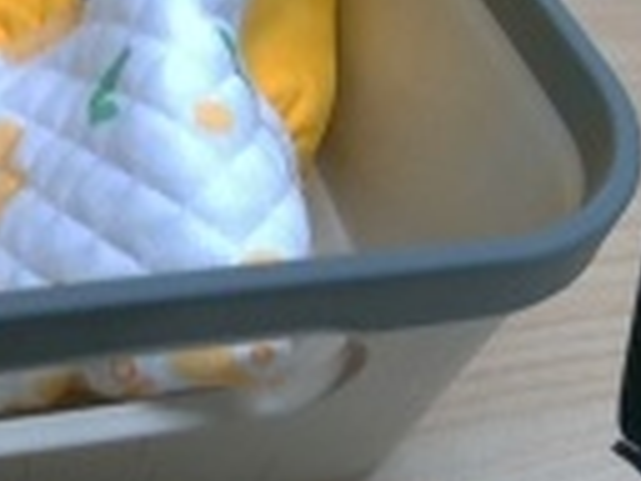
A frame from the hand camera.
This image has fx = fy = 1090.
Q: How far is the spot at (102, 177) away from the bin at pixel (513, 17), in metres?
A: Around 0.086 m
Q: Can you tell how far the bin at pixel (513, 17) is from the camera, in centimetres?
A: Around 21.7 cm
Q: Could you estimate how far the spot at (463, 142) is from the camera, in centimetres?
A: Around 23.2 cm
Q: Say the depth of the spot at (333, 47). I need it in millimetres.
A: Around 260 mm
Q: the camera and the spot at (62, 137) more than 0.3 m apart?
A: Nope
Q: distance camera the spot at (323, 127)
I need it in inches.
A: Around 10.1 in
